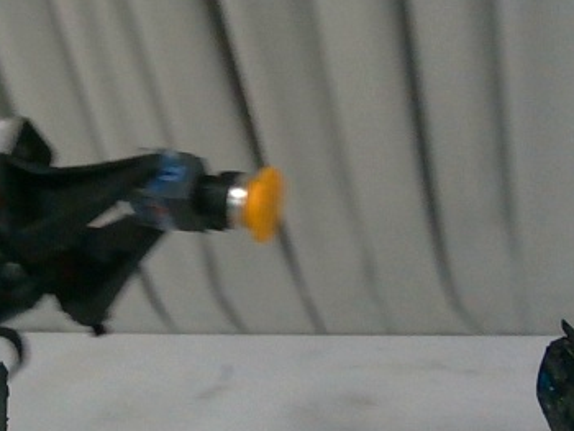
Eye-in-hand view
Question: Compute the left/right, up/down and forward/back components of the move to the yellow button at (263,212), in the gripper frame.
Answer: Right: 2.5 cm; down: 9.3 cm; forward: 20.9 cm.

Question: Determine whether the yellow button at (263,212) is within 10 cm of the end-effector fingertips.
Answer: No.

